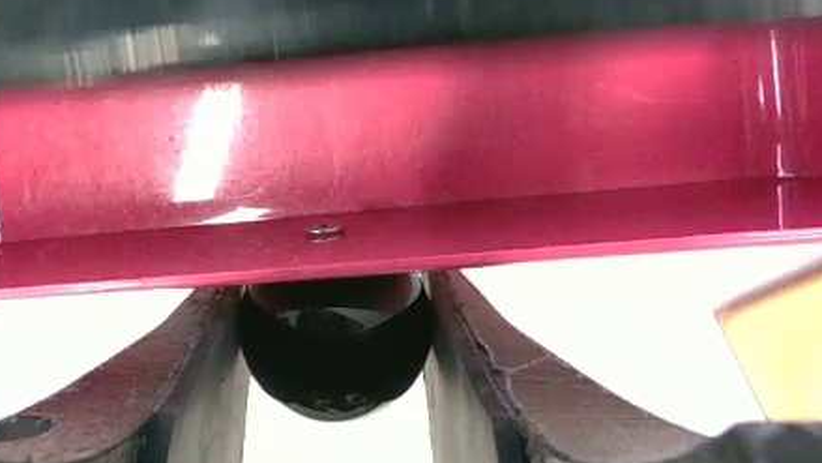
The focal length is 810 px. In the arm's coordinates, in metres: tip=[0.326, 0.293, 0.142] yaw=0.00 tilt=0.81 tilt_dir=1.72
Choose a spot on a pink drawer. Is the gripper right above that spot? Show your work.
Pink drawer: pixel (362, 182)
Spot straight below the gripper: (335, 273)
Error right in the image ≈ 0.005 m
Error up in the image ≈ 0.018 m
Image right, in the arm's axes = (cos(yaw), sin(yaw)) = (cos(0.00), sin(0.00)) = (1.000, 0.000)
Image up, in the arm's axes = (-sin(yaw), cos(yaw)) = (0.000, 1.000)
Move = error right × image right + error up × image up = 0.005 × (1.000, 0.000) + 0.018 × (0.000, 1.000) = (0.005, 0.018) m
Target = tip + move = (0.326, 0.293) + (0.005, 0.018) = (0.331, 0.311) m
Distance to move = √(0.005² + 0.018²) = 0.019 m
Lined up (within 0.02 m)? 0.019 < 0.02, so yes
